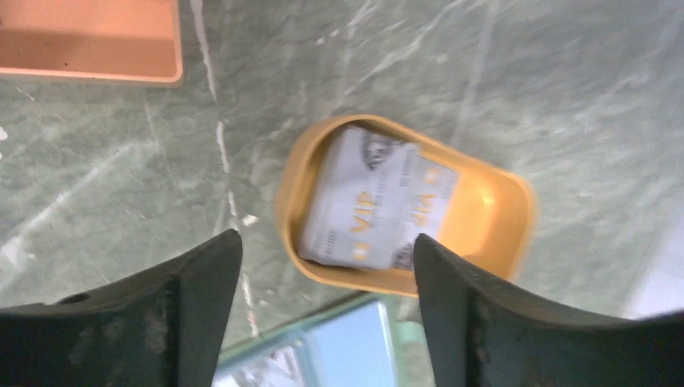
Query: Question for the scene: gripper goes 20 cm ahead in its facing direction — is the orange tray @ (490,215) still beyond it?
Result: no
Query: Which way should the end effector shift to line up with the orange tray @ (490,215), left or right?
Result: right
